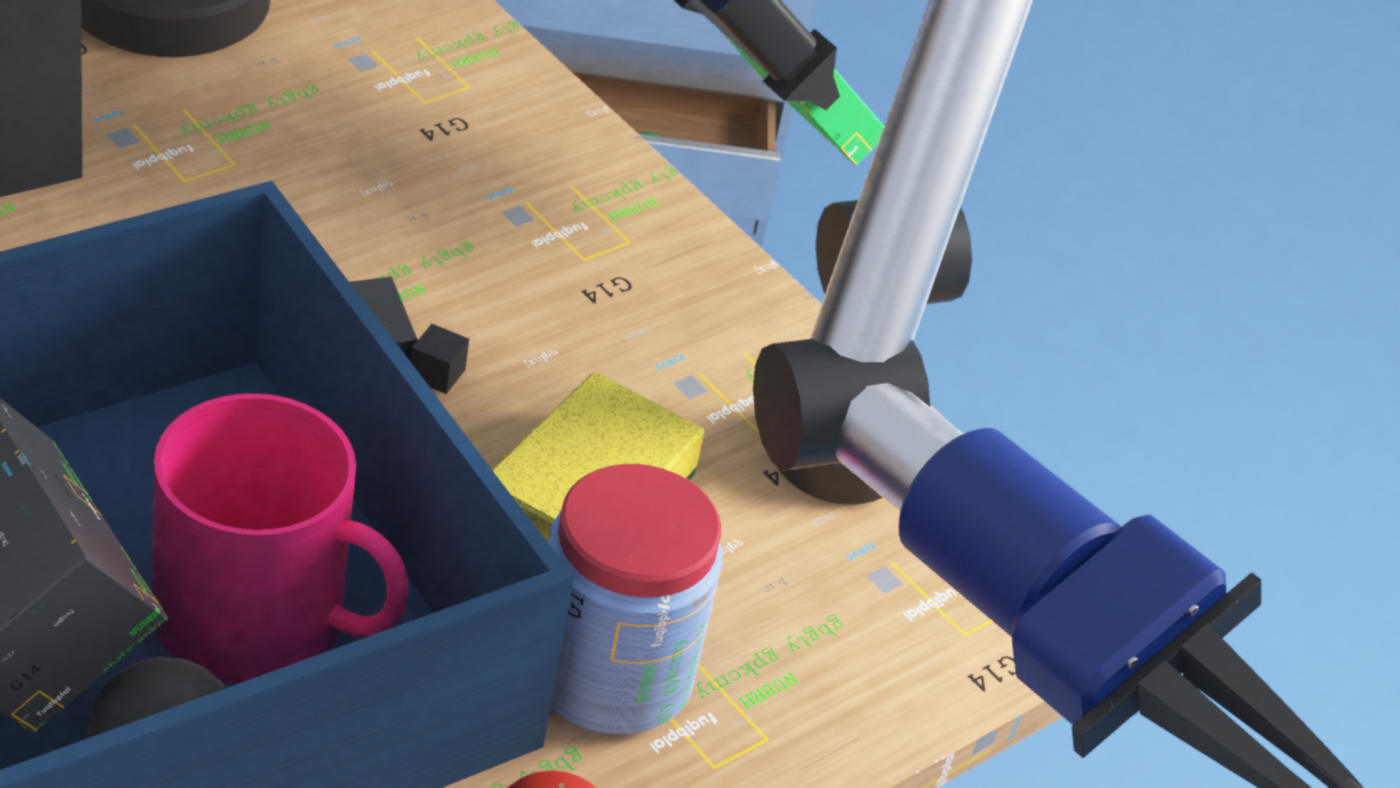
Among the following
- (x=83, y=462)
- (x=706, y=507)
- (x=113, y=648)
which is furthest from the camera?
(x=83, y=462)

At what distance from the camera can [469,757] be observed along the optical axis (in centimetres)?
120.8

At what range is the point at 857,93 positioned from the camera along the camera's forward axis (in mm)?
3236

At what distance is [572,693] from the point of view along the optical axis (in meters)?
1.232

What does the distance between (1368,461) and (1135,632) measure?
1.943 metres

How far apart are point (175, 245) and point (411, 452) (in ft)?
0.557

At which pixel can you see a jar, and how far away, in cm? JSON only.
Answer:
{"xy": [634, 595], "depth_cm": 118.2}

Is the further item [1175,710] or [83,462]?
[83,462]

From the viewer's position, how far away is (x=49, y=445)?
1187 millimetres

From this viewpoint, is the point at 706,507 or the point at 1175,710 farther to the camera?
the point at 706,507

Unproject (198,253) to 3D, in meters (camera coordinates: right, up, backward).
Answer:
(-0.254, 0.071, -1.319)

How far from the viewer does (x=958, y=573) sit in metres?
1.073

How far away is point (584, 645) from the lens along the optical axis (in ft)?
3.963

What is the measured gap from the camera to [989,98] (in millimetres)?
1135

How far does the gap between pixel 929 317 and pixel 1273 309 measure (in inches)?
16.78

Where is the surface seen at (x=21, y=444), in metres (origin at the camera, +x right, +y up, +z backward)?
(-0.295, -0.022, -1.134)

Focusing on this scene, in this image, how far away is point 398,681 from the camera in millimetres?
1135

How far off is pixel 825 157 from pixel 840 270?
2007 millimetres

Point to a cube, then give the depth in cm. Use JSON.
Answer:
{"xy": [440, 357], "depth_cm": 139.1}
